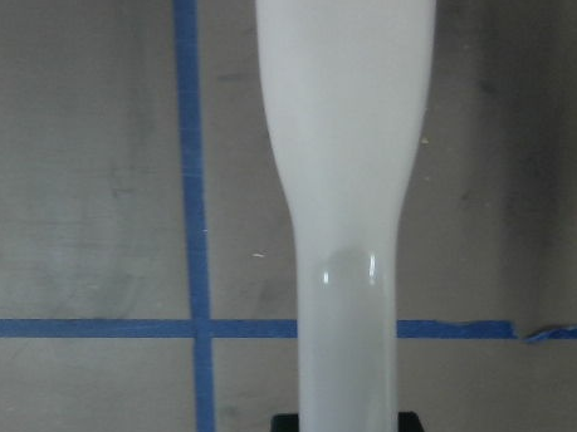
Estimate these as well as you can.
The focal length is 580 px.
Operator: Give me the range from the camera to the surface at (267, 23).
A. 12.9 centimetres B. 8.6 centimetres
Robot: A
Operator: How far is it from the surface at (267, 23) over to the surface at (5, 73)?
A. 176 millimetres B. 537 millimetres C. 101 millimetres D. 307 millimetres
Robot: A
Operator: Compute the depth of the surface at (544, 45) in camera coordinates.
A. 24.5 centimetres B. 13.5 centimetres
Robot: A
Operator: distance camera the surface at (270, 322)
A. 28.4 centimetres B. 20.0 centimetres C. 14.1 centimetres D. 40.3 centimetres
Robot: A
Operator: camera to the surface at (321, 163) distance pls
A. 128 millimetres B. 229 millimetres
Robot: A
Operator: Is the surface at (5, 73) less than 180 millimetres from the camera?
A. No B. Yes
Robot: A
